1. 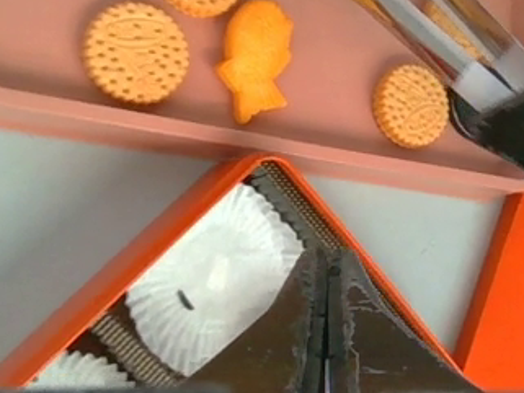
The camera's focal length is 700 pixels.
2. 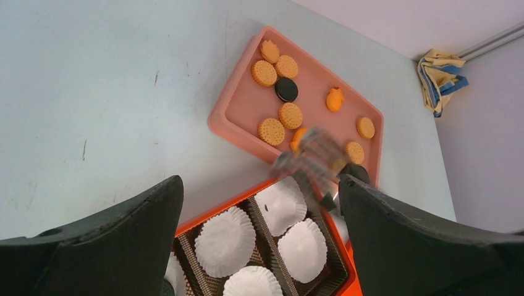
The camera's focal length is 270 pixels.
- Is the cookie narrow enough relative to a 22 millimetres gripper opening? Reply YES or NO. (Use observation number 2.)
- NO
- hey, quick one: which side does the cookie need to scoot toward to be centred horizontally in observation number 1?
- right
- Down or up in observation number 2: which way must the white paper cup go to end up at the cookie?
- up
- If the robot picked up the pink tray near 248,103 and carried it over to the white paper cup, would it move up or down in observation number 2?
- down
